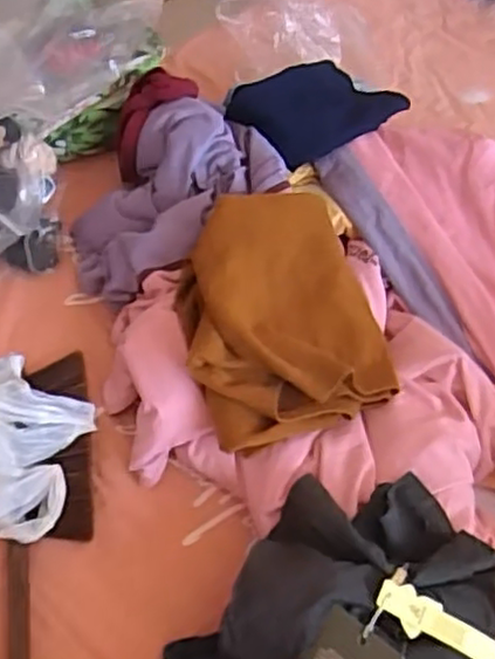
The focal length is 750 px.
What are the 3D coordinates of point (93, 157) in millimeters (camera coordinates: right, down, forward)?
(-238, -268, 1169)

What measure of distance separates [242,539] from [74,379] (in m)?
0.281

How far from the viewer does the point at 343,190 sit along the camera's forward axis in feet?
3.339

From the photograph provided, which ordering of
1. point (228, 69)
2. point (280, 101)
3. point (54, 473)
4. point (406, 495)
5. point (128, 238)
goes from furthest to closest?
point (228, 69) > point (280, 101) > point (128, 238) > point (54, 473) > point (406, 495)

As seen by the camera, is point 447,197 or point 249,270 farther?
point 447,197

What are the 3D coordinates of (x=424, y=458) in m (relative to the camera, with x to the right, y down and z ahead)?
(0.184, 0.133, 0.781)

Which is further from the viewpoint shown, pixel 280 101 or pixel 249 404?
pixel 280 101

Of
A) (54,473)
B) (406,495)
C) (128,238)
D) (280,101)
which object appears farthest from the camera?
(280,101)

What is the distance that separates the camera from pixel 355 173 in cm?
103.7

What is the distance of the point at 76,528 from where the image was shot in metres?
0.864

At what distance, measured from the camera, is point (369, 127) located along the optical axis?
3.510 ft

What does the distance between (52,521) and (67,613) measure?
95 mm

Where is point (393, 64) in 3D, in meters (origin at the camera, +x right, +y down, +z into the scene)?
(0.264, -0.478, 1.304)

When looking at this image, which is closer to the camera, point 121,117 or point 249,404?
point 249,404

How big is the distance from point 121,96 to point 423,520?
0.743 m

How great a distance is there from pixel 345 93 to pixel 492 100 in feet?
1.061

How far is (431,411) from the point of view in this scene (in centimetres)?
83.5

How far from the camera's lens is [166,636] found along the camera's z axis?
802mm

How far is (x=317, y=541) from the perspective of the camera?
743mm

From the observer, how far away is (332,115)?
3.514 ft

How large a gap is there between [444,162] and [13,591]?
0.726 meters

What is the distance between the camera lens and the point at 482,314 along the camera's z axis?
896mm

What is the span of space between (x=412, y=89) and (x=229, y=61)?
33.0 centimetres
